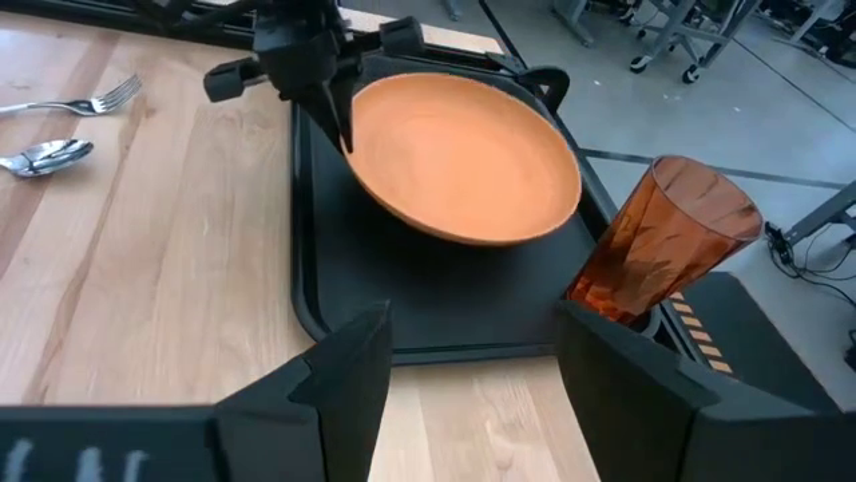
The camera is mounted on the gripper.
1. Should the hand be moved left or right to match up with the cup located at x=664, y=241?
Right.
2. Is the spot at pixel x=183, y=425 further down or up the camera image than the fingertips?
Down.
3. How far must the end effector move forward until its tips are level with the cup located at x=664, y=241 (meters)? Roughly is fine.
0.19 meters.
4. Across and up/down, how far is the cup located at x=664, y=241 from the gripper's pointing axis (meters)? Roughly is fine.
0.16 meters right and 0.05 meters down.
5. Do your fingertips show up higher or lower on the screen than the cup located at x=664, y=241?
Lower.
